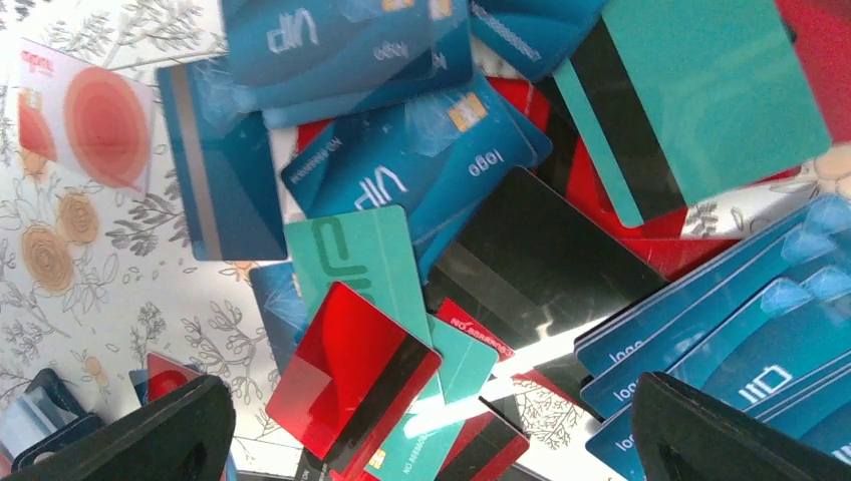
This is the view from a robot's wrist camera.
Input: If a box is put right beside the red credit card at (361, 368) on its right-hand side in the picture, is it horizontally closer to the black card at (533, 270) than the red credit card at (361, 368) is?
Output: yes
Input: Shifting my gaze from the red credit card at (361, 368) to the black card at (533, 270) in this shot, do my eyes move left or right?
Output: right
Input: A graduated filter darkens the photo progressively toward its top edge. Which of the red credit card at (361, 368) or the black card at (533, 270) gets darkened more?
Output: the black card
